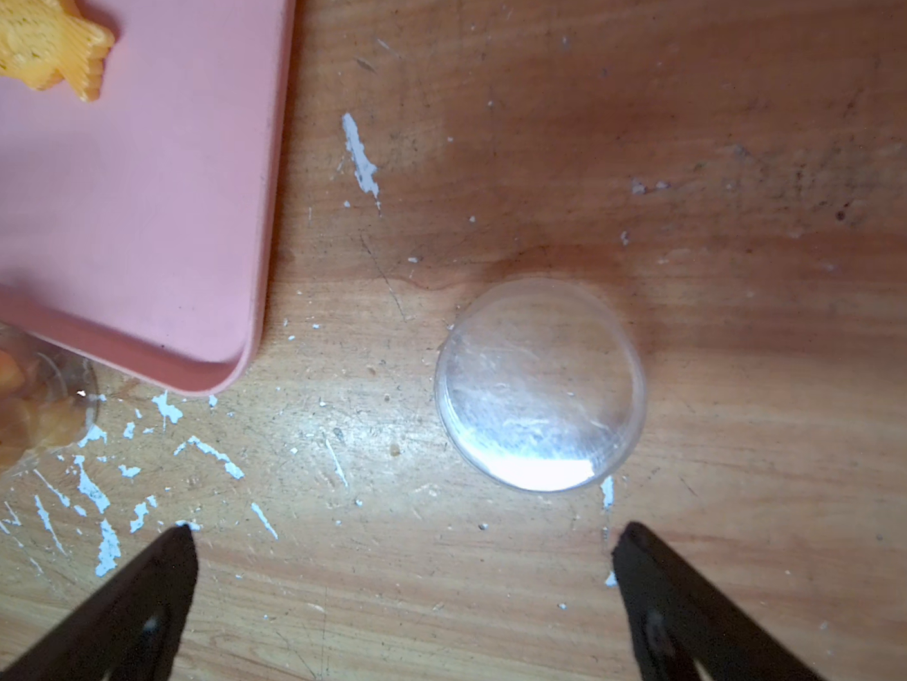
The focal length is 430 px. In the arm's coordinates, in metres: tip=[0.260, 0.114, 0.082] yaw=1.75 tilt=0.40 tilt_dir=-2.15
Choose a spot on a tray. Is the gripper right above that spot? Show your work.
Tray: at (112, 245)
Where the gripper would land: (457, 431)
Offset right in the image ≈ -0.160 m
Offset up in the image ≈ 0.053 m
Image right, in the arm's axes = (cos(yaw), sin(yaw)) = (cos(1.75), sin(1.75)) = (-0.178, 0.984)
Image up, in the arm's axes = (-sin(yaw), cos(yaw)) = (-0.984, -0.178)
Move = offset right * image right + offset up * image up = -0.160 * (-0.178, 0.984) + 0.053 * (-0.984, -0.178) = (-0.024, -0.167) m
New position = tip + move = (0.260, 0.114) + (-0.024, -0.167) = (0.236, -0.053) m
Distance to move = sqrt((-0.024)^2 + (-0.167)^2) = 0.169 m
Lined up (within 0.02 m)? 0.169 >= 0.02, so no
